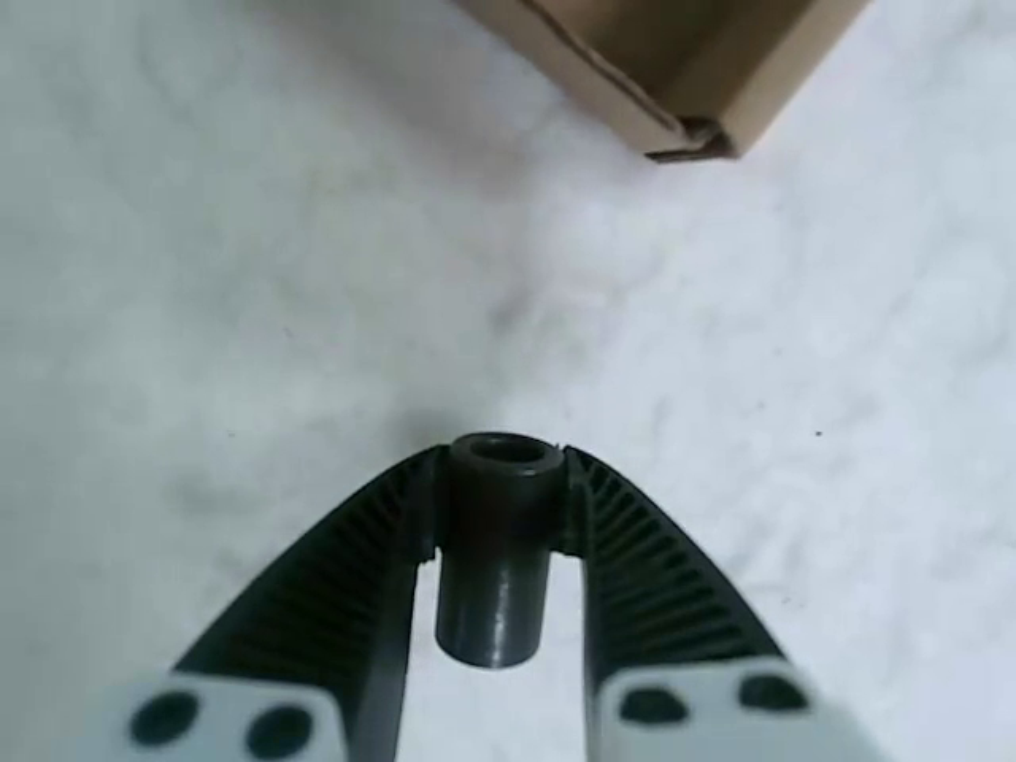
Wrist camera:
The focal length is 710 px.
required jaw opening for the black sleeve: 19 millimeters.
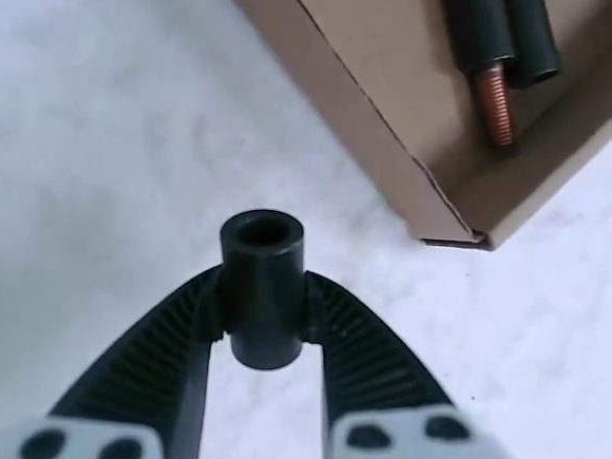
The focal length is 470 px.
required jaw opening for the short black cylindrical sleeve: 22 millimeters.
